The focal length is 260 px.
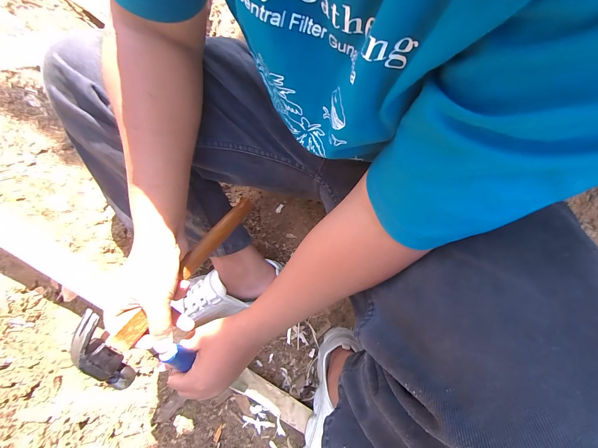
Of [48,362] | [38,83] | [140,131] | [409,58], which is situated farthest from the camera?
[38,83]

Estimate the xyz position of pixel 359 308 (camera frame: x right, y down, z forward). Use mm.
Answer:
(68, 95, 290)

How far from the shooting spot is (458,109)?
125mm

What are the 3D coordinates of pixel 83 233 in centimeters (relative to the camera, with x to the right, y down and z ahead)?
(-40.5, 1.7, 48.5)

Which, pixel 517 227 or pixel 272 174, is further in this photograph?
pixel 272 174

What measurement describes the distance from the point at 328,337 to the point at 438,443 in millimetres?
414

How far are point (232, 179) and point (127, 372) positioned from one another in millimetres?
271

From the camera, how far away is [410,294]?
0.688 ft

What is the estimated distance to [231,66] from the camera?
1.113ft

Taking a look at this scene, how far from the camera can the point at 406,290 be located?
0.215m

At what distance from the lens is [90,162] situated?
0.373 metres

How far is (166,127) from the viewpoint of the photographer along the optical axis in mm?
277

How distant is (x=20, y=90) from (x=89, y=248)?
1.167 ft

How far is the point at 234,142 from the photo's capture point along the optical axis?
1.163 feet

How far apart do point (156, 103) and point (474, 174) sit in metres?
0.291

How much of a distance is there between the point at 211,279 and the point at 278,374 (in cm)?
26.9

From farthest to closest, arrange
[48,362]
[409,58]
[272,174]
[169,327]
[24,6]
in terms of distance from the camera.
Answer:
[24,6] → [48,362] → [272,174] → [169,327] → [409,58]

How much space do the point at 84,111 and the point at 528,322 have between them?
1.529 ft

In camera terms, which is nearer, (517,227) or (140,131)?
(517,227)

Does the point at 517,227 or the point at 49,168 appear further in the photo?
the point at 49,168

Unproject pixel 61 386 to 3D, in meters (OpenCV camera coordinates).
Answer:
(-0.426, 0.291, 0.463)

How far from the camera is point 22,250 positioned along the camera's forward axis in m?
0.441

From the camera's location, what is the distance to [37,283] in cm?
45.8
